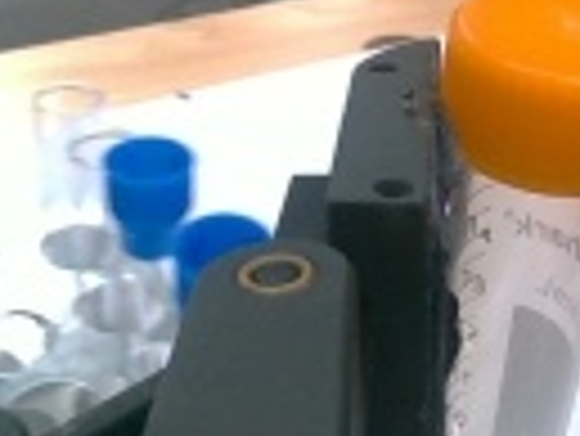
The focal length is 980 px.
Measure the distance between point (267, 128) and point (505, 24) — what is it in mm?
335

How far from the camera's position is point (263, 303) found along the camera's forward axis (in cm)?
7.4

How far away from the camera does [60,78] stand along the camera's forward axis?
0.483 meters

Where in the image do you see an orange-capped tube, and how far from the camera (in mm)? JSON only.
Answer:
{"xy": [546, 222], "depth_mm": 96}

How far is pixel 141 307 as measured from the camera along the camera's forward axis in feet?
0.739

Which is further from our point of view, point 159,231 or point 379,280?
point 159,231

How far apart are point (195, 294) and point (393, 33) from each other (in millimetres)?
500

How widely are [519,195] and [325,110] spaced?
1.153ft

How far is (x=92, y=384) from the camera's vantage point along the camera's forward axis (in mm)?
207

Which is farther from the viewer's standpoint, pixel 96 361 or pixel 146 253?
pixel 96 361

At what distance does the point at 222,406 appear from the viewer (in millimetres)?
64

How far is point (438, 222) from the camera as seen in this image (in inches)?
3.42

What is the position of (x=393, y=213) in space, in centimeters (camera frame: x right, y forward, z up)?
(0.9, 8.0, 0.0)

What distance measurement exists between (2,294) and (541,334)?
149 millimetres

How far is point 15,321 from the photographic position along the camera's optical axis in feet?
0.720

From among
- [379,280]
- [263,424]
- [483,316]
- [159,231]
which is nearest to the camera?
[263,424]

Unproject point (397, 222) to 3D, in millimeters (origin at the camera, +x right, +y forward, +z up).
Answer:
(9, 80, 0)

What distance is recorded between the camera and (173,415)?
64 mm

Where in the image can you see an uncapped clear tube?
(69, 132)
